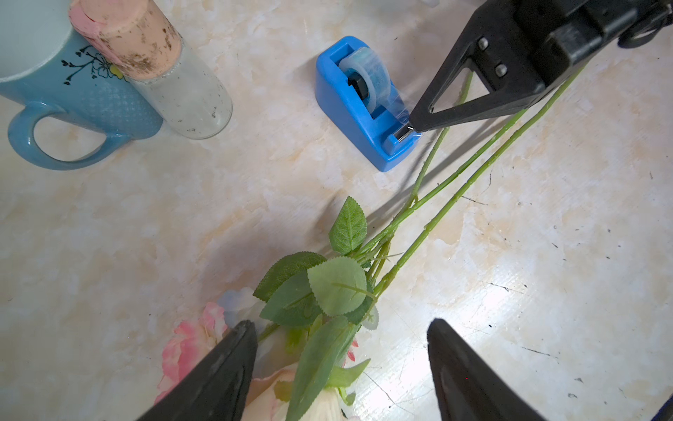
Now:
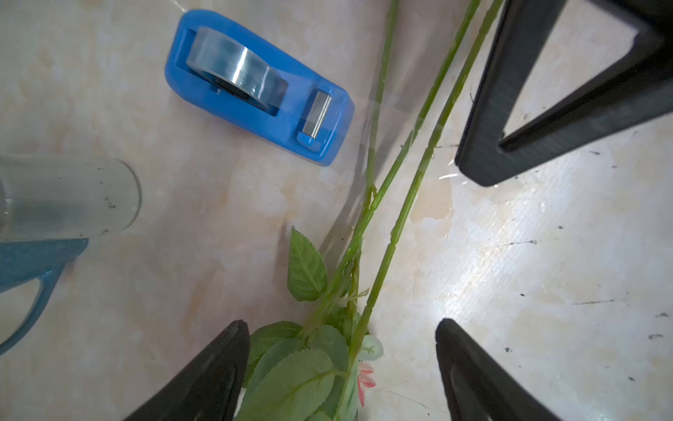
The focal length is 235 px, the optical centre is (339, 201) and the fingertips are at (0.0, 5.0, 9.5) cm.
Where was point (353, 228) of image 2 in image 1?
[390, 219]
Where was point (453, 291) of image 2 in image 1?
[442, 302]
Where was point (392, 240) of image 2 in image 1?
[418, 239]
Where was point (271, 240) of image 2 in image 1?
[318, 203]
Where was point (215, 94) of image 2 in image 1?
[346, 84]
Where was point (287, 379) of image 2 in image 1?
[342, 273]
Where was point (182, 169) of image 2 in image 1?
[272, 122]
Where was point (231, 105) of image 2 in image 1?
[352, 96]
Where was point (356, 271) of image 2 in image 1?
[387, 245]
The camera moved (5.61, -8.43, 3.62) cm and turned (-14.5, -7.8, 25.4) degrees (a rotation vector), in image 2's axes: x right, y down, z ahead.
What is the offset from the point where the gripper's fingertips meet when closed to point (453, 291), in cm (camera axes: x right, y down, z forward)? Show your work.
In image 1: (442, 302)
Lens distortion: small
Corrected for the turn = (442, 302) rotated by (14.5, 7.8, -25.4) degrees = (498, 183)
Disparity in y = 183 - 291 = -108 px
Pixels from centre = 183 - 201 = -18 px
Depth = (focal length * move down - pixels from centre * move ahead) / disparity = (235 * (-8.43) - (-18) * 3.62) / (-108) = (-1981.05 - (-65.16)) / (-108) = -1915.89 / (-108) = 17.7 cm
Right of the camera: about 8.5 cm
Down from the camera: about 6.3 cm
Offset = (right, down, depth) - fingertips = (8.5, 6.3, 17.7) - (0.0, 5.0, 9.5) = (8.5, 1.3, 8.2) cm
Is that point where the fingertips would close? no
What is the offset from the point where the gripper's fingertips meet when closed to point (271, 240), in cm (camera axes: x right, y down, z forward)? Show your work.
In image 1: (318, 203)
Lens distortion: small
Corrected for the turn = (318, 203) rotated by (14.5, 7.8, -25.4) degrees = (339, 146)
Disparity in y = 146 - 240 = -94 px
Pixels from centre = 146 - 201 = -55 px
Depth = (focal length * move down - pixels from centre * move ahead) / disparity = (235 * (-8.43) - (-55) * 3.62) / (-94) = (-1981.05 - (-199.1)) / (-94) = -1781.95 / (-94) = 19.0 cm
Right of the camera: about -5.5 cm
Down from the camera: about 2.9 cm
Offset = (right, down, depth) - fingertips = (-5.5, 2.9, 19.0) - (0.0, 5.0, 9.5) = (-5.5, -2.1, 9.5) cm
Is that point where the fingertips would close? no
